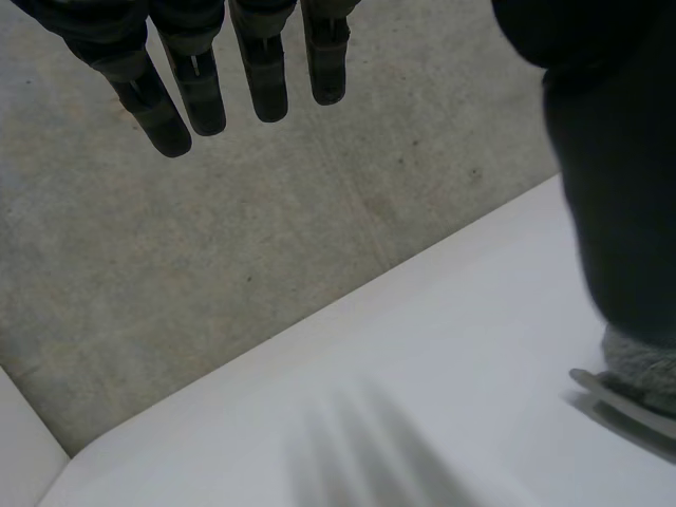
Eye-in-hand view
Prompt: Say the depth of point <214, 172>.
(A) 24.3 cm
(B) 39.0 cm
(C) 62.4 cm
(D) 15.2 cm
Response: C

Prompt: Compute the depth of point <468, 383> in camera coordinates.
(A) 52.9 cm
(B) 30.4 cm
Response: B

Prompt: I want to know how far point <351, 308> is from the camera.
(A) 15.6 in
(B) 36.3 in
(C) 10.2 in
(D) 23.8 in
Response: D

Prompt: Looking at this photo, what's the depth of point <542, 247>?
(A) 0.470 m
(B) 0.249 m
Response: A

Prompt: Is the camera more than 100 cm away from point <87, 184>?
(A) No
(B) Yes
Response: A

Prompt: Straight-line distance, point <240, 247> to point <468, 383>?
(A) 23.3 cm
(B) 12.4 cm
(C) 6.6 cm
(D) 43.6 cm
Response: D

